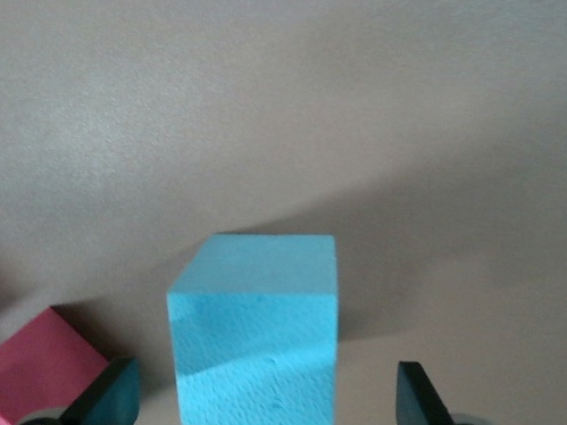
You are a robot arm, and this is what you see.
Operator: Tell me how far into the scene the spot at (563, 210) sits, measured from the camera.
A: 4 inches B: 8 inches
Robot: B
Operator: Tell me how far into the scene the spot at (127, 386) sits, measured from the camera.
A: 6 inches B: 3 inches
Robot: A
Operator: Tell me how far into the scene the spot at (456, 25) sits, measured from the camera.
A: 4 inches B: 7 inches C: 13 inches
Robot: B
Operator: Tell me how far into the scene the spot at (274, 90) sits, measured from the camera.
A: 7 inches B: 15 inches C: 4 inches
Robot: A
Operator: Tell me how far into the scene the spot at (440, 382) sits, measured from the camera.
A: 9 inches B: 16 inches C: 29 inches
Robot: A
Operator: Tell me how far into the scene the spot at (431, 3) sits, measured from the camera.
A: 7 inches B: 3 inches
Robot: A
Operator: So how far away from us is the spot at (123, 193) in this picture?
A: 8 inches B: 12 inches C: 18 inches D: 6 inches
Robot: A
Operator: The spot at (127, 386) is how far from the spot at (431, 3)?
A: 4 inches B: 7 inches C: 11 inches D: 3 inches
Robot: B
